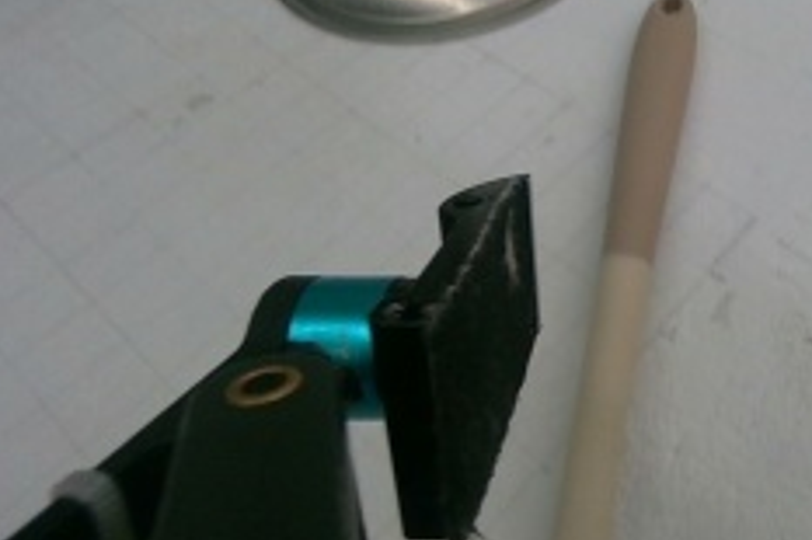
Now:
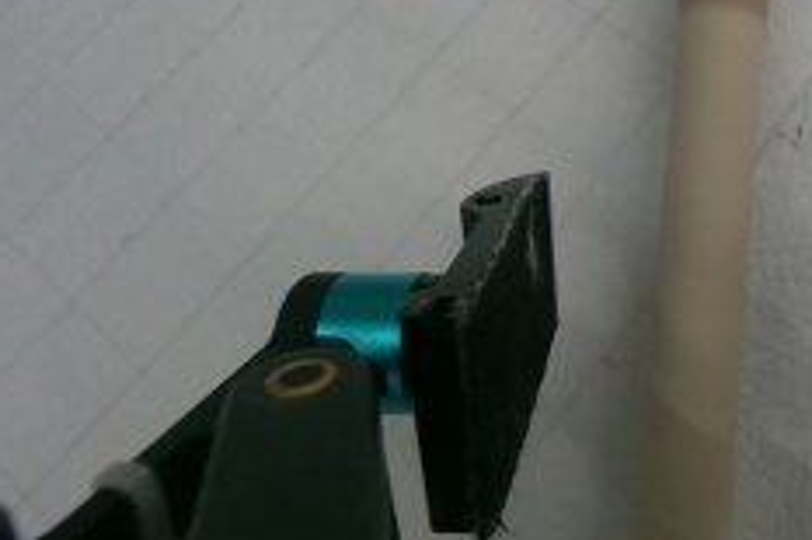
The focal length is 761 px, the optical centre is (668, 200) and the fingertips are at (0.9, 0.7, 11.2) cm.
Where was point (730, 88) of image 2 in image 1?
[630, 304]
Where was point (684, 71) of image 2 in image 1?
[602, 293]
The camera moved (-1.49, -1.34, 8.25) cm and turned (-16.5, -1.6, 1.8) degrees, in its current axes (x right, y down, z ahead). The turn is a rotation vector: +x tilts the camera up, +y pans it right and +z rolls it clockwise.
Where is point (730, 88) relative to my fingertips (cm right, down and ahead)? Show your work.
Same point in image 1: (630, 304)
Lens distortion: small
Corrected for the turn = (630, 304) rotated by (16.5, 1.6, -1.8) degrees = (651, 84)
Shift in x = 651 − 730 = -79 px
Pixels from centre = 651 − 668 = -17 px
Depth = (focal length × move right − pixels from centre × move ahead) / shift = (761 × (-1.49) − (-17) × 8.25) / (-79) = (-1133.89 − (-140.25)) / (-79) = -993.64 / (-79) = 12.6 cm
Right of the camera = (x − centre x) × depth / focal length = (730 − 668) × 12.6 / 761 = 1.0 cm
Down from the camera = (y − centre y) × depth / focal length = (88 − 200) × 12.6 / 761 = -1.9 cm
From the fingertips = (right, down, depth) − fingertips = (1.0, -1.9, 12.6) − (0.9, 0.7, 11.2) = (0.1, -2.6, 1.4) cm
If I closed now, would that point be between the fingertips? no
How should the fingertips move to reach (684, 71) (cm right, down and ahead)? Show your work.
Same point in image 1: (602, 293)
Lens distortion: small
Corrected for the turn = (602, 293) rotated by (16.5, 1.6, -1.8) degrees = (623, 74)
Shift in x = 623 − 684 = -61 px
Pixels from centre = 623 − 668 = -45 px
Depth = (focal length × move right − pixels from centre × move ahead) / shift = (761 × (-1.49) − (-45) × 8.25) / (-61) = (-1133.89 − (-371.25)) / (-61) = -762.64 / (-61) = 12.5 cm
Right of the camera = (x − centre x) × depth / focal length = (684 − 668) × 12.5 / 761 = 0.3 cm
Down from the camera = (y − centre y) × depth / focal length = (71 − 200) × 12.5 / 761 = -2.1 cm
From the fingertips = (right, down, depth) − fingertips = (0.3, -2.1, 12.5) − (0.9, 0.7, 11.2) = (-0.6, -2.8, 1.3) cm
If I closed now, would that point be between the fingertips? no
